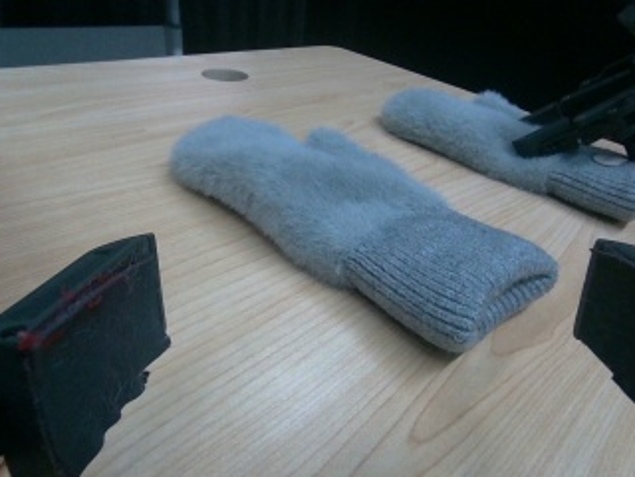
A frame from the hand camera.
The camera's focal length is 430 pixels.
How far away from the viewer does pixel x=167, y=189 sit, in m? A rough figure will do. 0.26m.
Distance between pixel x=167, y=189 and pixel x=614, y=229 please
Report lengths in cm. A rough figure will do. 29cm.
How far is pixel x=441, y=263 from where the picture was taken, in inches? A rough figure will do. 7in.
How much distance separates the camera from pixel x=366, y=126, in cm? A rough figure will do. 39cm.
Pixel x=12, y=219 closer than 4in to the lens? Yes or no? No.
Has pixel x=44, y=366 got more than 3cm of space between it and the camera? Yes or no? Yes.
